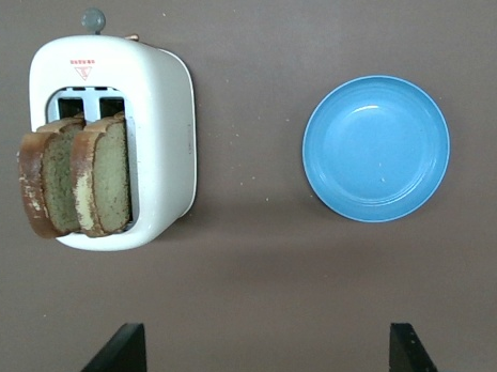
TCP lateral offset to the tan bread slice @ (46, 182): Left 20.8cm
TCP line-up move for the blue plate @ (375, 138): Right 12.0cm and up 7.7cm
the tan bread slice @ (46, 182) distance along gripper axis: 19.9cm
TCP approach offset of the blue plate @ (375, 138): 41.6cm
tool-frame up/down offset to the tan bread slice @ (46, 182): Up 3.9cm
